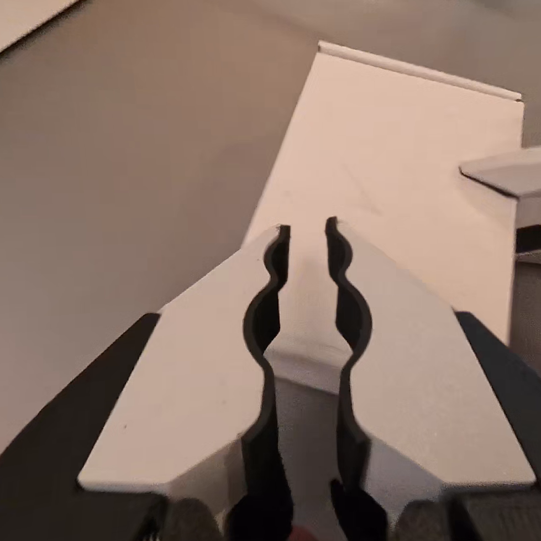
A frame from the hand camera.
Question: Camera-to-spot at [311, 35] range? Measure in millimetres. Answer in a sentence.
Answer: The image puts the spot at [311, 35] at a depth of 298 millimetres.

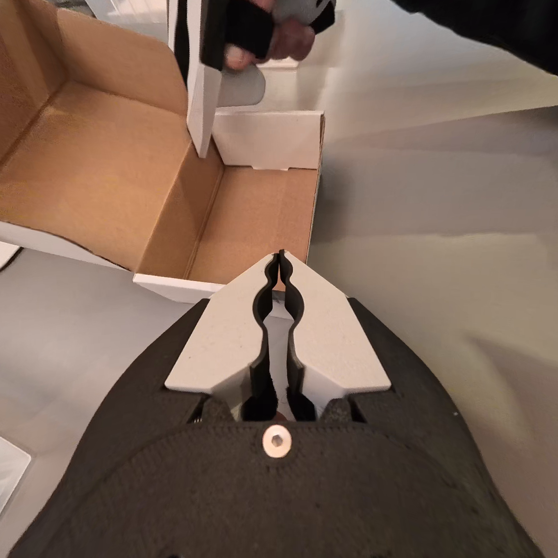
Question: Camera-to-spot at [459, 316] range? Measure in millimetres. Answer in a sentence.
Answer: The image puts the spot at [459, 316] at a depth of 163 millimetres.

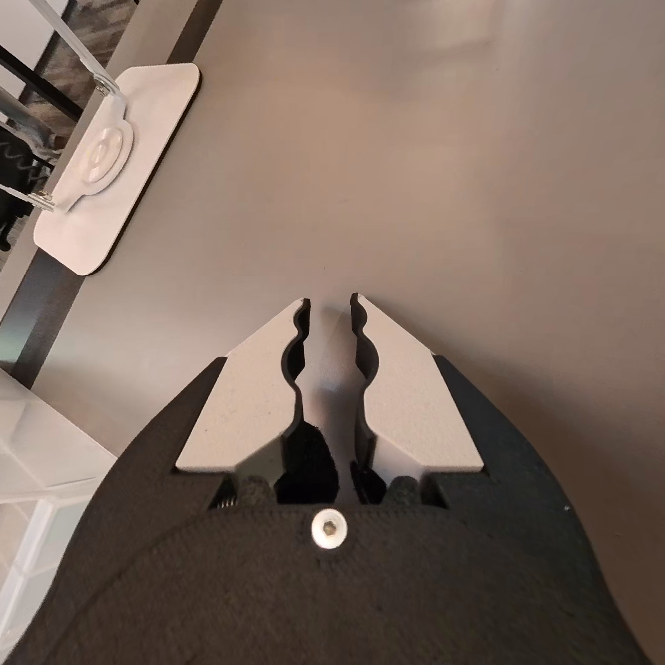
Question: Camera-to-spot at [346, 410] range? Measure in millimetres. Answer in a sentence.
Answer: The image puts the spot at [346, 410] at a depth of 143 millimetres.

